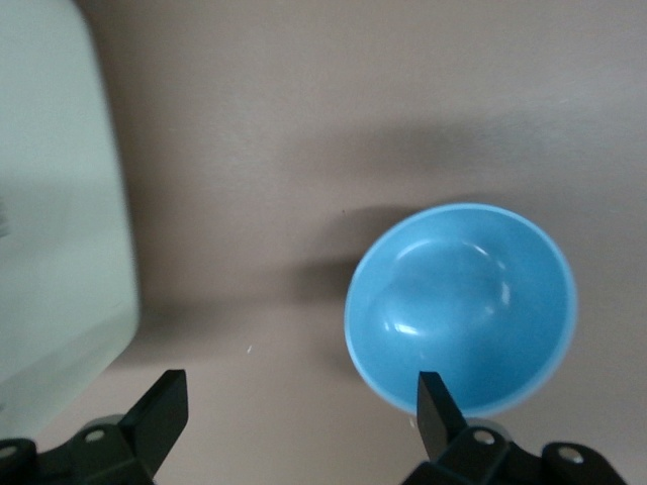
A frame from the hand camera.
(1) How much distance lies between the surface at (537, 320) and the surface at (364, 360), point to point? Give it in inches.
Solution: roughly 4.5 inches
(2) What's the depth to the surface at (152, 394)? Give it in inches.
Solution: roughly 5.1 inches
(3) Out of the surface at (78, 199) and the surface at (364, 360), which is closer in?
Solution: the surface at (78, 199)
(4) In this picture, how far from the camera is the surface at (537, 320)? Give it in inches.
Solution: roughly 9.8 inches
